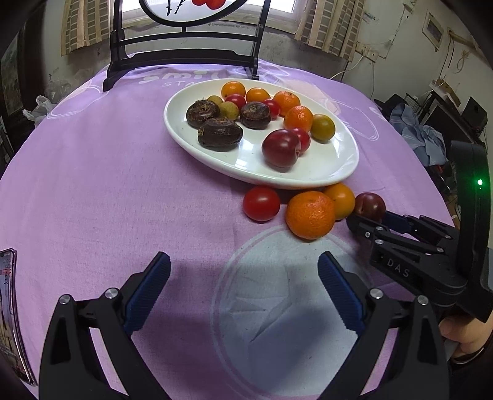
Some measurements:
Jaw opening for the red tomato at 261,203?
roughly 3.1 cm

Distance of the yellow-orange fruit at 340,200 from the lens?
roughly 16.3 cm

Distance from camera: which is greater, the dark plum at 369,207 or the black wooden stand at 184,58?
the black wooden stand

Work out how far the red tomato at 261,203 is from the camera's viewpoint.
roughly 15.1 cm

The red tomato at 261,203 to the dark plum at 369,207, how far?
roughly 11.5 cm

